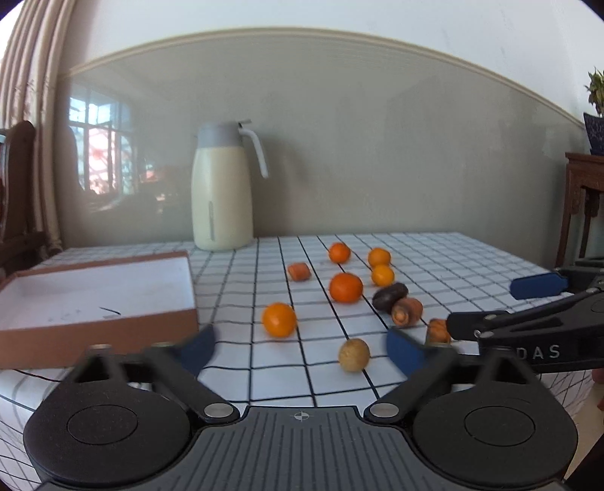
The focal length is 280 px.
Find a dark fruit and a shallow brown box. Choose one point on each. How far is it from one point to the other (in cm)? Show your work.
Dark fruit: pixel (390, 295), depth ≈ 30.8 cm
Shallow brown box: pixel (94, 302), depth ≈ 32.2 cm
Difference in the image plane ≈ 39.5 cm
Depth difference = 32.2 - 30.8 = 1.4 cm
Total distance = sqrt(difference in the image plane^2 + depth difference^2) = sqrt(39.5^2 + 1.4^2) = 39.5 cm
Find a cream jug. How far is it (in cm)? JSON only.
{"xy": [221, 189], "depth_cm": 54.3}
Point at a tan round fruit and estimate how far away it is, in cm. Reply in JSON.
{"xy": [354, 354], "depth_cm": 21.6}
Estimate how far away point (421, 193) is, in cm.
74.5
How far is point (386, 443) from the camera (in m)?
0.05
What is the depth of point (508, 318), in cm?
12.1
